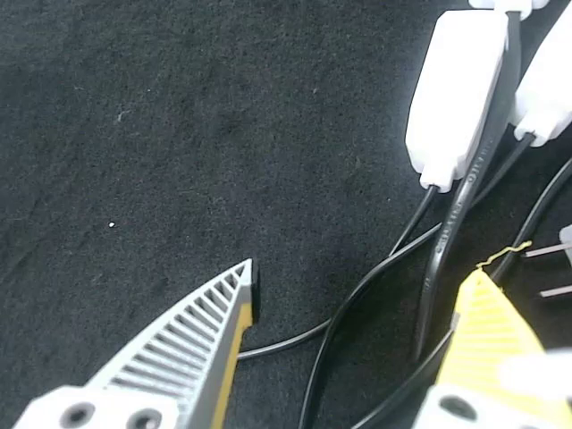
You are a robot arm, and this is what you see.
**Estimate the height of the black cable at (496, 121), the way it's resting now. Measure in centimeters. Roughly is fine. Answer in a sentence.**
The black cable at (496, 121) rises 2 cm from the work surface.

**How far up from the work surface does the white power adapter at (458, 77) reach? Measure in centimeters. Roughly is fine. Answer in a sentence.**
As it sits, the white power adapter at (458, 77) is 3 cm tall.

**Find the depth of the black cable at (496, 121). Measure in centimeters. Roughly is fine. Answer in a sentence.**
From the lens, the black cable at (496, 121) is about 13 cm away.

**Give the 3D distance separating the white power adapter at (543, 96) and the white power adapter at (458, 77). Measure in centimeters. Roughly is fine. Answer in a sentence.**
The direct distance between the white power adapter at (543, 96) and the white power adapter at (458, 77) works out to 3 cm.

